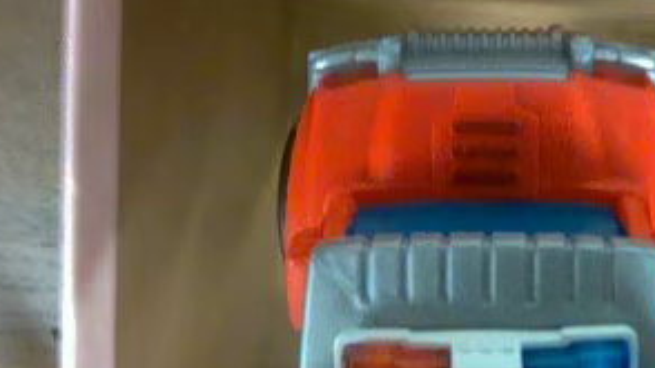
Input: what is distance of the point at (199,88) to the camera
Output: Roughly 6.1 inches
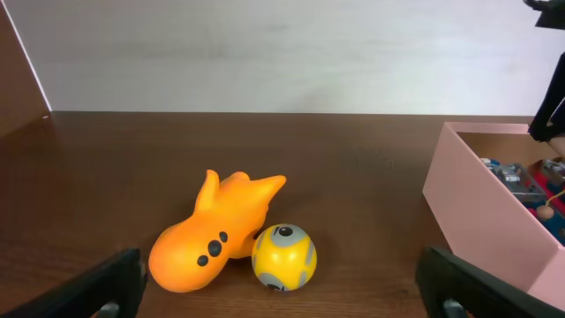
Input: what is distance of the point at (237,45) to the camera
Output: Roughly 21.6 inches
